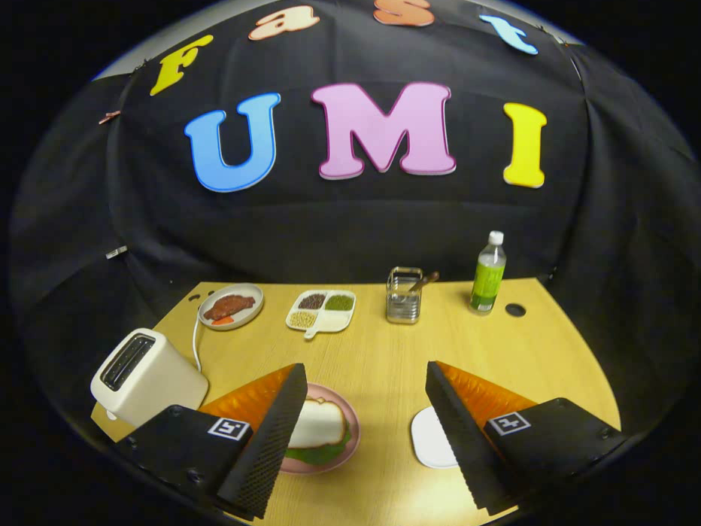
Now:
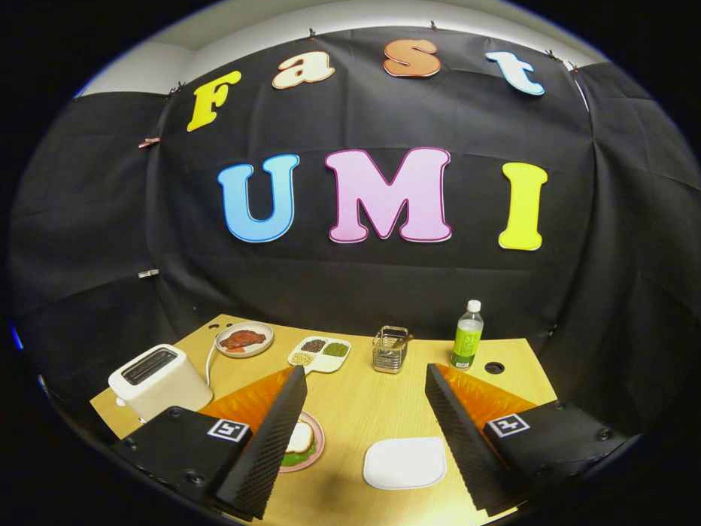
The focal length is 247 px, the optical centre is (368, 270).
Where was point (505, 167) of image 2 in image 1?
[506, 106]
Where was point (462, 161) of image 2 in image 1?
[463, 98]
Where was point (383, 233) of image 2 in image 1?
[382, 166]
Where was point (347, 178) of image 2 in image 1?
[338, 111]
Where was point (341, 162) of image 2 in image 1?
[330, 95]
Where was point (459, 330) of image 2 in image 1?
[481, 266]
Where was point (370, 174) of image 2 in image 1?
[364, 105]
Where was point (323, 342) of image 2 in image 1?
[323, 295]
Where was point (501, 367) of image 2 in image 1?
[521, 309]
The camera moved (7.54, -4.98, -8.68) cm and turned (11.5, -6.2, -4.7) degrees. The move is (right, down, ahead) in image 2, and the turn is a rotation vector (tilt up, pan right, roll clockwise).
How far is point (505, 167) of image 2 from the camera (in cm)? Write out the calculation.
In image 1: (506, 106)
Lens distortion: too large to triangulate
Depth by eye ~ 59.5 cm
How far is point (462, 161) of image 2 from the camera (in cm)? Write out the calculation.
In image 1: (463, 98)
Lens distortion: too large to triangulate
Depth by eye ~ 61.1 cm
